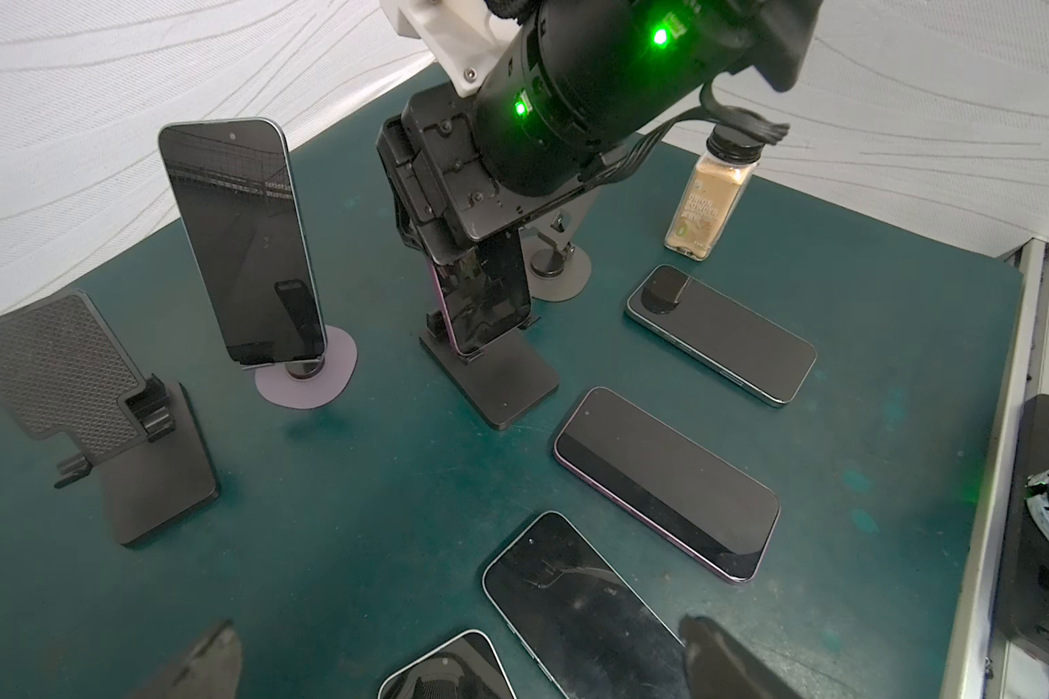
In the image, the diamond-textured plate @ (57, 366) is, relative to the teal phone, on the left.
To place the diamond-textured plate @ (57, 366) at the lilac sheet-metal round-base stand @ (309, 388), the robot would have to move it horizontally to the right in the image.
